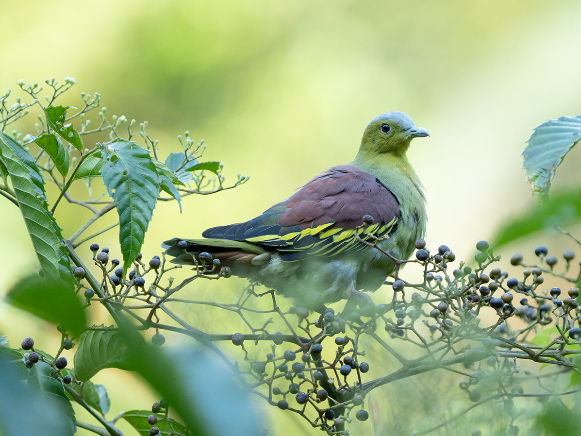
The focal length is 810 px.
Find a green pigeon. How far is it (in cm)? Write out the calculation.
Location: (328, 226)
Edges: (181, 263), (417, 178)
Size in the image = √((417 - 181)² + (263 - 178)²) = 251 px
Physical size ≈ 21.0 cm
Distance = focal length × physical size / size in the image = 810 × 21.0 / 251 = 67.8 cm
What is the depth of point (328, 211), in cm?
67.9
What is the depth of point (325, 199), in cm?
69.4
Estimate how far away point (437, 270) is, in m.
0.476
